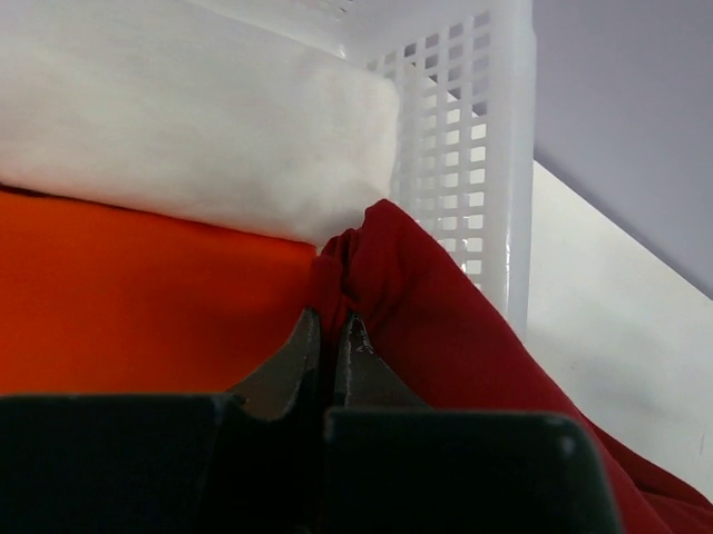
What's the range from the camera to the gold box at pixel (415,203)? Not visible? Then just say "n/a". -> n/a
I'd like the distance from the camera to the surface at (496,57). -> roughly 19.2 cm
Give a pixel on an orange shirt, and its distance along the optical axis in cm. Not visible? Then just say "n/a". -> (134,289), 15.3 cm
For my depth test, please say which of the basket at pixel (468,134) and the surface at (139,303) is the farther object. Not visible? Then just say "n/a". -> the basket at pixel (468,134)
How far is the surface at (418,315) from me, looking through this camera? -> roughly 15.6 cm
